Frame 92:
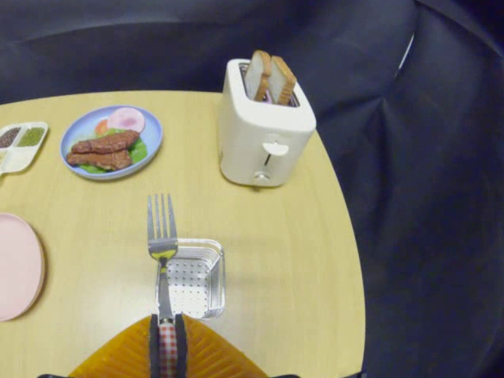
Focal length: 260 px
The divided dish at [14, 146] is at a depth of 0.36 meters.
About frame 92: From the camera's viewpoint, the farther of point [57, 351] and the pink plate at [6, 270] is the pink plate at [6, 270].
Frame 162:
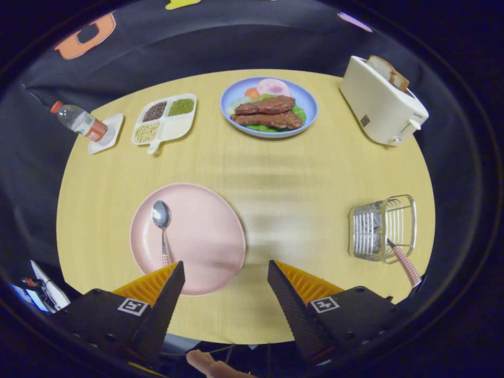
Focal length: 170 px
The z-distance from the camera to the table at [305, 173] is 0.29 meters.
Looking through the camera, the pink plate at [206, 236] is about 0.26 meters away.
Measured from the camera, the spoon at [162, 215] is 0.26 meters away.
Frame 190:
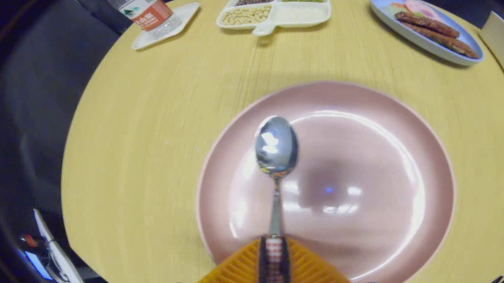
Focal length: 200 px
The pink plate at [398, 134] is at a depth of 0.13 meters.
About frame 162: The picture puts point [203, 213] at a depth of 0.26 meters.
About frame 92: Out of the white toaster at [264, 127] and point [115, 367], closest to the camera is point [115, 367].
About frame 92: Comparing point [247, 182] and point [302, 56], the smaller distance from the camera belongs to point [247, 182].
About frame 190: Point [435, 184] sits 0.10 meters from the camera.
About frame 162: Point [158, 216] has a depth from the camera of 0.26 meters.
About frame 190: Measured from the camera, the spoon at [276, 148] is 0.15 meters away.
